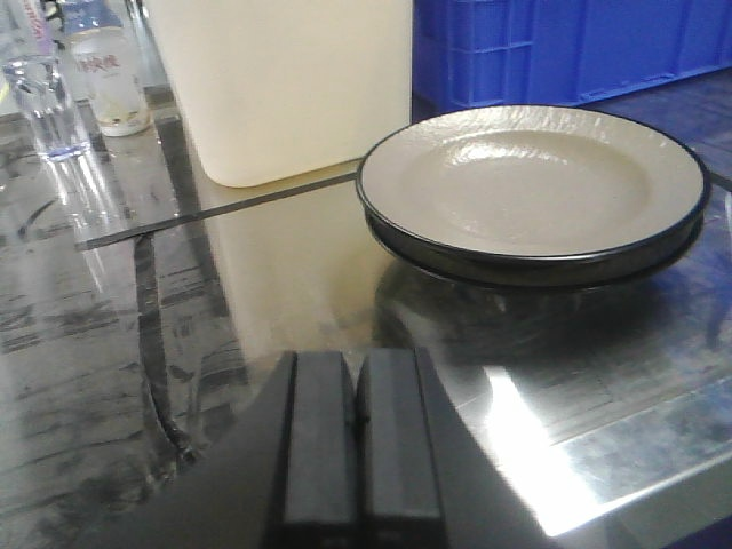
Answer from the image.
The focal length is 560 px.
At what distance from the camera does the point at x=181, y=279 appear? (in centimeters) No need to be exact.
45 cm.
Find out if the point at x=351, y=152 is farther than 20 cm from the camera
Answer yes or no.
Yes.
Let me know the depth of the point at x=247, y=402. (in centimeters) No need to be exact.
33 cm.
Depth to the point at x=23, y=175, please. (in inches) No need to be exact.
26 in.
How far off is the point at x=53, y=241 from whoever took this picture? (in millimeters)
519 mm.
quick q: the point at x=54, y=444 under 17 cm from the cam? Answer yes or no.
No.
